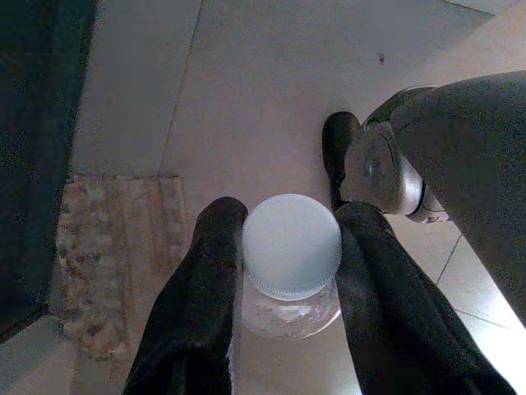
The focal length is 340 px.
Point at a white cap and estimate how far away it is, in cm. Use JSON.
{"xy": [291, 234], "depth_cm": 8.7}
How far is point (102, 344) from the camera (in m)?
0.713
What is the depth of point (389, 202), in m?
0.261
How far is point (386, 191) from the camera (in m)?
0.264
